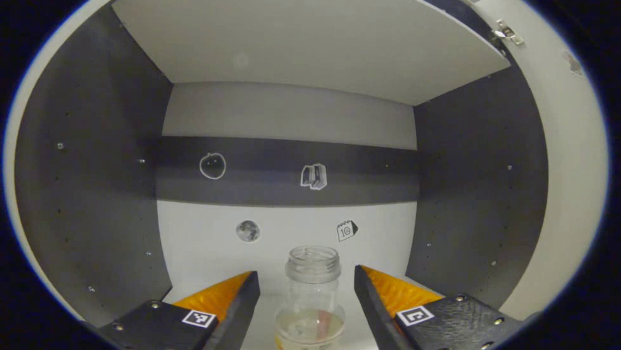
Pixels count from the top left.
Q: The point at 465,175 — depth? Reply in plain English.
A: That's 274 mm.
Q: Tell me the distance between the camera and the point at 236,20. Reply in plain English.
A: About 153 mm.
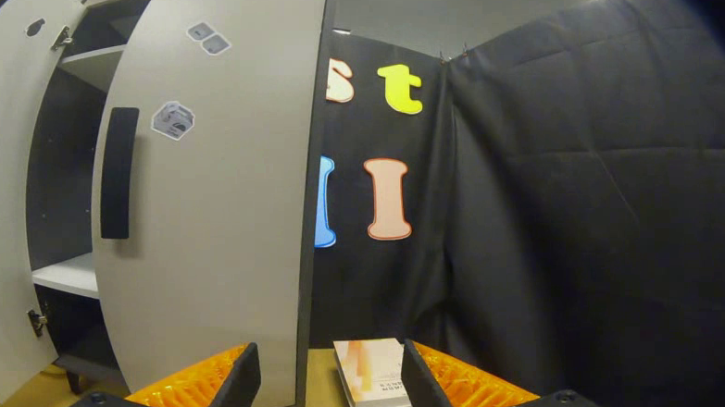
Q: The point at 83,292 — depth? Reply in plain English.
A: That's 278 mm.
Q: Tell me the distance between the camera and the point at 390,266. Reply in plain English.
A: About 1004 mm.
